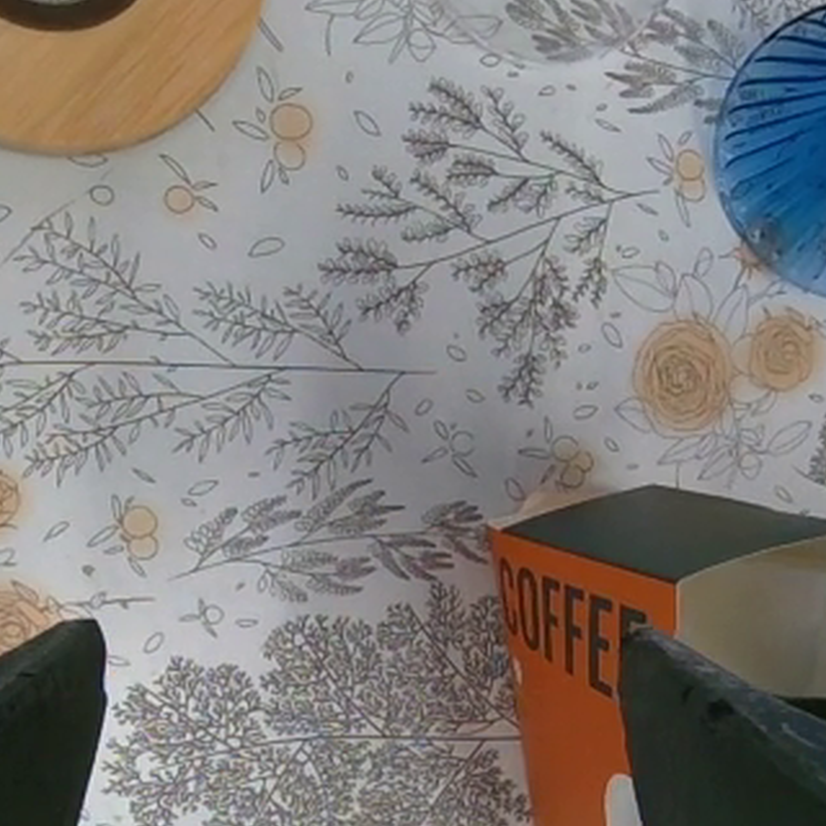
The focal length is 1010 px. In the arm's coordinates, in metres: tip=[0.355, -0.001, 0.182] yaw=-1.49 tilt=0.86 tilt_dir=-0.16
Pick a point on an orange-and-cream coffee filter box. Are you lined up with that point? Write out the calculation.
Orange-and-cream coffee filter box: pixel (773, 594)
Going straight down, the gripper lands at: (215, 554)
Offset right in the picture ≈ 0.109 m
Offset up in the picture ≈ 0.000 m
Picture right, in the arm's axes = (cos(yaw), sin(yaw)) = (cos(-1.49), sin(-1.49)) = (0.081, -0.997)
Picture up, in the arm's axes = (-sin(yaw), cos(yaw)) = (0.997, 0.081)
Move = offset right × picture right + offset up × picture up = 0.109 × (0.081, -0.997) + 0.000 × (0.997, 0.081) = (0.009, -0.109) m
New position = tip + move = (0.355, -0.001) + (0.009, -0.109) = (0.364, -0.110) m
Length of the move = √(0.009² + (-0.109)²) = 0.109 m
Lined up (within 0.02 m)? 0.109 ≥ 0.02, so no
